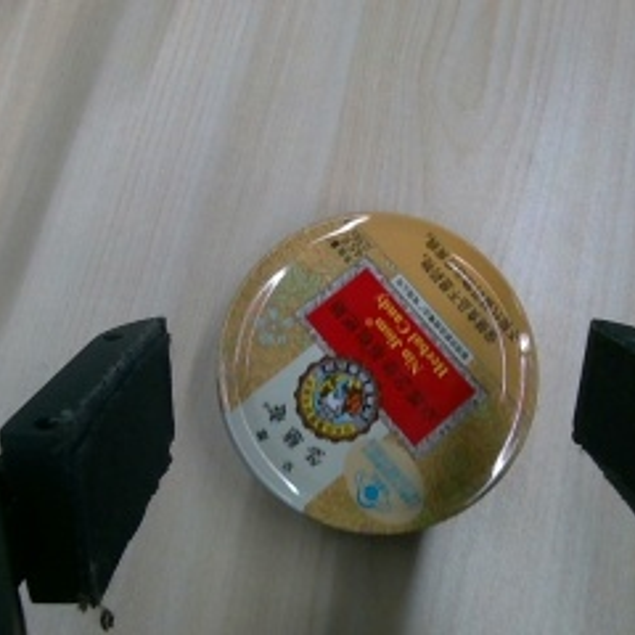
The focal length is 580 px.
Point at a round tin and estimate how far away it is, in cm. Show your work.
Location: (377, 347)
Edges: (378, 212), (378, 533)
Size in the image = 533 - 212 = 321 px
Physical size: about 6.9 cm
Depth = focal length * physical size / size in the image = 580 * 6.9 / 321 = 12.5 cm
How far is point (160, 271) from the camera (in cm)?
15.1
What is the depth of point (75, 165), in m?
0.156
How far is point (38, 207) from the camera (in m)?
0.153
